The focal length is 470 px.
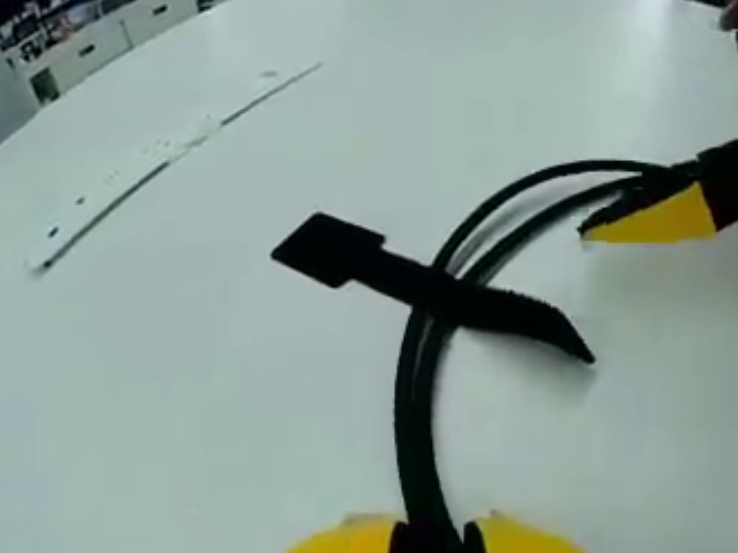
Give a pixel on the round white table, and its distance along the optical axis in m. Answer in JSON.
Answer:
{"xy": [81, 413], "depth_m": 0.180}

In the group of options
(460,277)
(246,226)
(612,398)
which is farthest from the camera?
(246,226)

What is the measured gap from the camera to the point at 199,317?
0.205m

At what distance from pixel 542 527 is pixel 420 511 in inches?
1.41

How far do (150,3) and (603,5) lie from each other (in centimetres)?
225.1

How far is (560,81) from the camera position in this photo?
30.0 cm

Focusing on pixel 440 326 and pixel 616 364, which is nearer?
pixel 616 364

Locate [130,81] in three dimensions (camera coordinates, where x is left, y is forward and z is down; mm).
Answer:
(346, 568, -276)

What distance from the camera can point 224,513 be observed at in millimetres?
138

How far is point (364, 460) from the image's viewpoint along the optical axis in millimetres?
142

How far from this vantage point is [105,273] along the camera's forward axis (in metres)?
0.249

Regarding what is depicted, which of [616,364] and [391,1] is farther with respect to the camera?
[391,1]

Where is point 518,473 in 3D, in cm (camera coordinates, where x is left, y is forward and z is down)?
(-4.4, 12.8, 5.9)

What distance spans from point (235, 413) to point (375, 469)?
0.059 metres

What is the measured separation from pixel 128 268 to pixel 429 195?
17.3 centimetres

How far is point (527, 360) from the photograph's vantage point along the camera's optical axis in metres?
0.155

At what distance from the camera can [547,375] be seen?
5.86 inches

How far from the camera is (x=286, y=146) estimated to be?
301 millimetres
